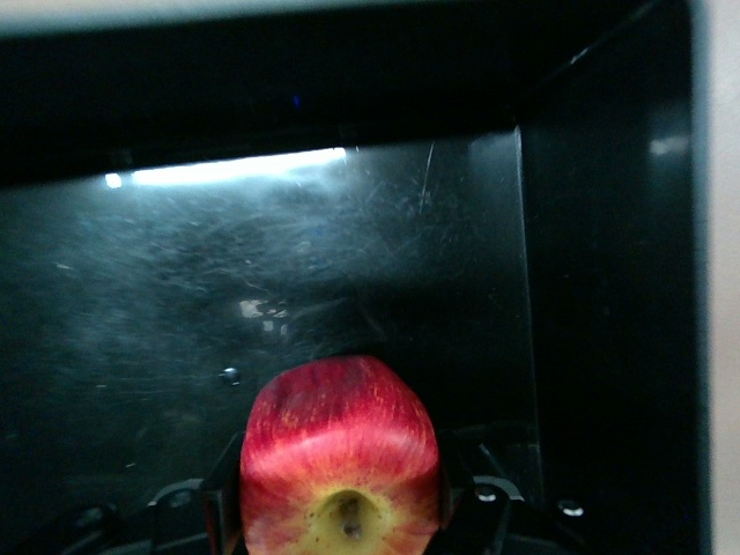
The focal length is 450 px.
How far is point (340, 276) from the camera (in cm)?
21.2
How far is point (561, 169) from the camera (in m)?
0.182
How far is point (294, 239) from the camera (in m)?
0.207
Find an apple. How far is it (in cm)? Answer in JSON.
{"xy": [340, 461], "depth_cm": 12.4}
